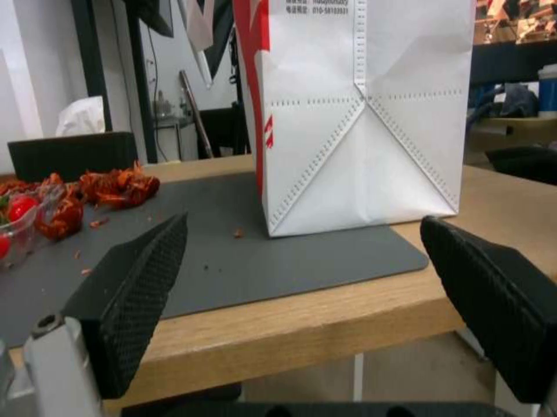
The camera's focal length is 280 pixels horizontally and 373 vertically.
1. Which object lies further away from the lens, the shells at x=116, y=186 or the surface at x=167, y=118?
the surface at x=167, y=118
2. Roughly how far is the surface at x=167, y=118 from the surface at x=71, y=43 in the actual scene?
95.8 centimeters
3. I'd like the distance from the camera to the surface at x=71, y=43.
86.3 centimeters
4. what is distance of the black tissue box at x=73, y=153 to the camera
64.4 centimeters
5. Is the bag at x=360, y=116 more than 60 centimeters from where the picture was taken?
no
